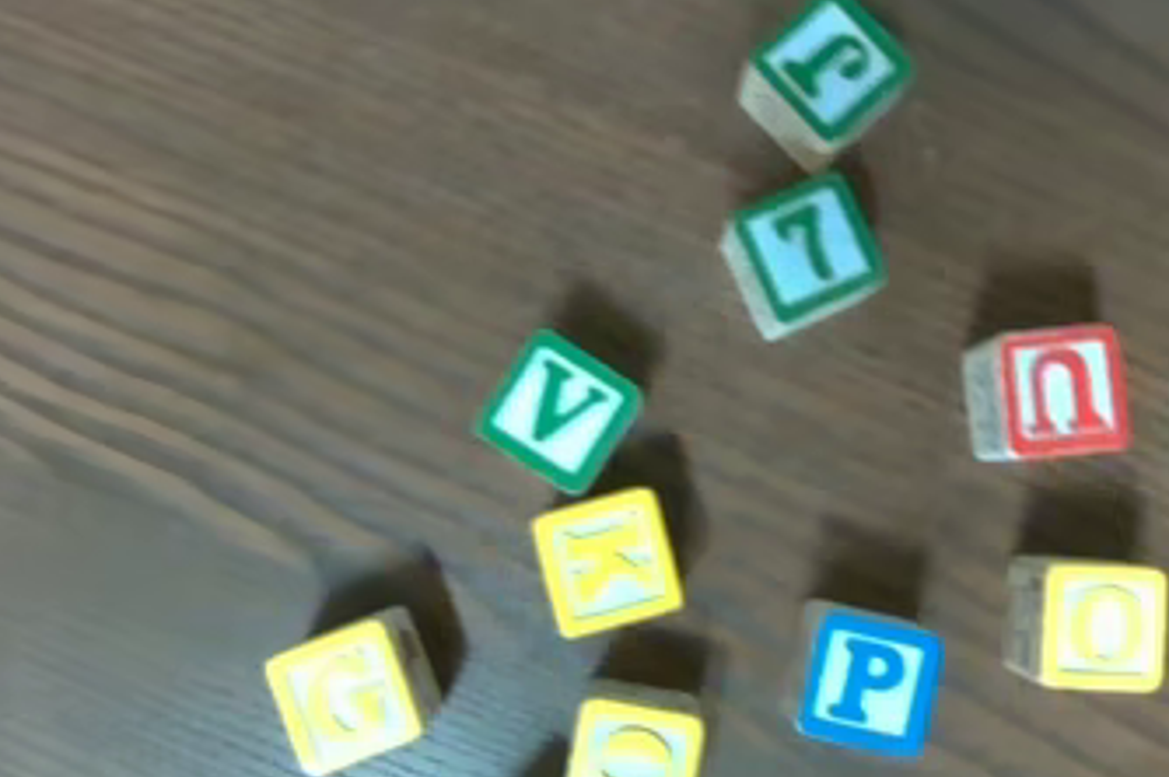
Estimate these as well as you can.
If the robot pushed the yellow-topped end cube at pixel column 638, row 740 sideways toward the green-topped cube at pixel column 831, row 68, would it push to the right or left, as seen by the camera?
Right.
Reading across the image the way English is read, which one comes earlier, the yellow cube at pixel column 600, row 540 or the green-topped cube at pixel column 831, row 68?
The yellow cube.
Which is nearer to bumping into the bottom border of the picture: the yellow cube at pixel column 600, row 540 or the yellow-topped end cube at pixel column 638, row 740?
The yellow-topped end cube.
